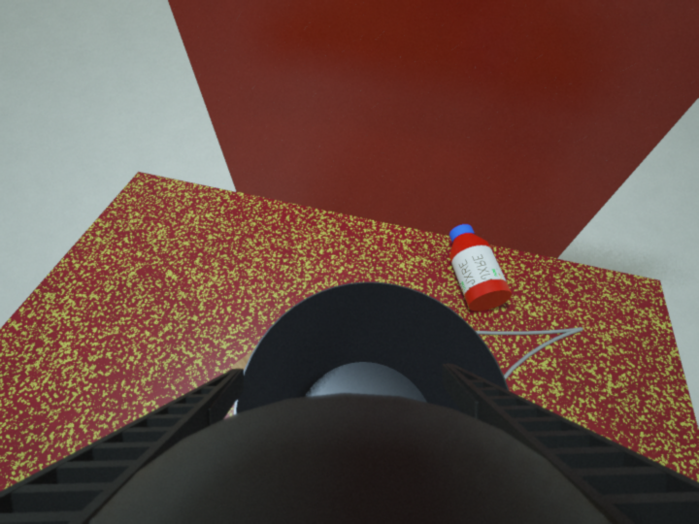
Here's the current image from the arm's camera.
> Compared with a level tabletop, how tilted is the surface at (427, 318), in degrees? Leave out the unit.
87
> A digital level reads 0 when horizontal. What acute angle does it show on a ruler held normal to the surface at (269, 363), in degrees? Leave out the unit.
3
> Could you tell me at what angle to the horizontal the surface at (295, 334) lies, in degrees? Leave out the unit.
86
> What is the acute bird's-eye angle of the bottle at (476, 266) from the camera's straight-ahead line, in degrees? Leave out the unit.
10
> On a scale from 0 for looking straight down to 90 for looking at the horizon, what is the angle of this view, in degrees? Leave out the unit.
34
